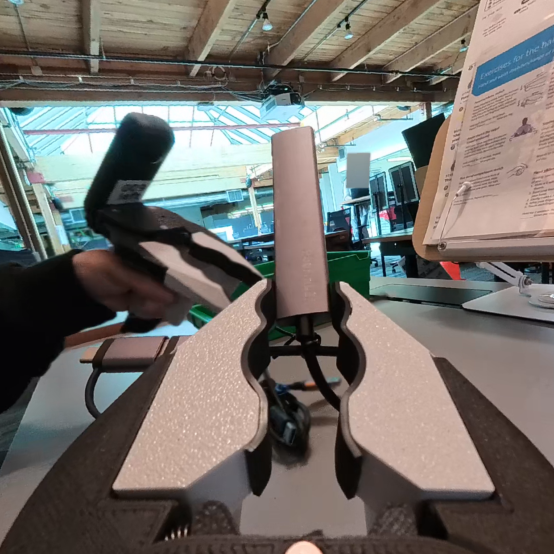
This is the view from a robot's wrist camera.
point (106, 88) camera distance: 5.1 m.
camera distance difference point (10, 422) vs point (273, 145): 2.2 m.
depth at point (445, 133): 0.5 m.
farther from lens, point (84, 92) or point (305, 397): Point (84, 92).
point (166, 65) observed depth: 5.4 m.
